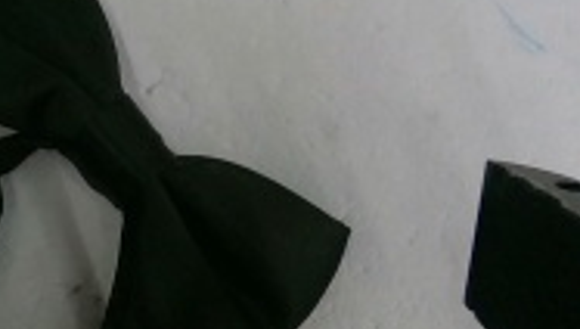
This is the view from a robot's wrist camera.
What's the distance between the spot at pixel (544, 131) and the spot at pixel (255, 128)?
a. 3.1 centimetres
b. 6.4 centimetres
b.
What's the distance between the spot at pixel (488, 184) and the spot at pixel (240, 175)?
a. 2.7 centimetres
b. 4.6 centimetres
b.
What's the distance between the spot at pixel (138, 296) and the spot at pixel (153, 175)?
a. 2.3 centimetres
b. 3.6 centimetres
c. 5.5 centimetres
a.
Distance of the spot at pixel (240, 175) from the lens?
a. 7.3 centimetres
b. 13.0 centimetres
b.
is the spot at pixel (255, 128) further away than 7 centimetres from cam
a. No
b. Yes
b.
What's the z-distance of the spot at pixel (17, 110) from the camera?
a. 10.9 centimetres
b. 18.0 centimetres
a.
